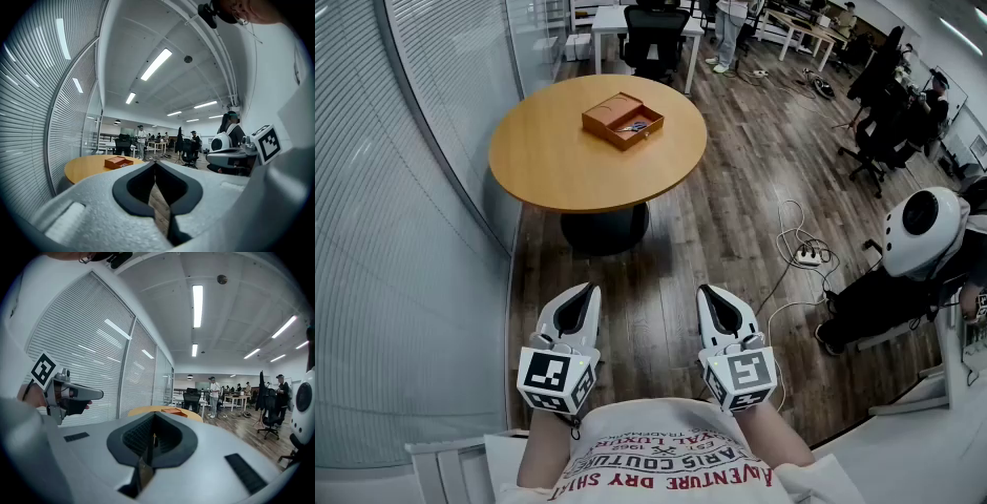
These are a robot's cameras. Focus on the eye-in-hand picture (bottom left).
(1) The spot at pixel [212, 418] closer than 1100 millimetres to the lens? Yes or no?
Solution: no
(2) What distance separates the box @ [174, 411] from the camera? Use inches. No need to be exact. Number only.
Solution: 37
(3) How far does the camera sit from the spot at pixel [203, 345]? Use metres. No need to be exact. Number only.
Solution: 3.89
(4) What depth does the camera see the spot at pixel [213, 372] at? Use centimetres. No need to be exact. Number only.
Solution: 411
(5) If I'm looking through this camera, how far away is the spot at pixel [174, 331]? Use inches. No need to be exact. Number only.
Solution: 123
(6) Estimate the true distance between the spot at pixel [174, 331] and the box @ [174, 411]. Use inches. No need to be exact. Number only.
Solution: 133
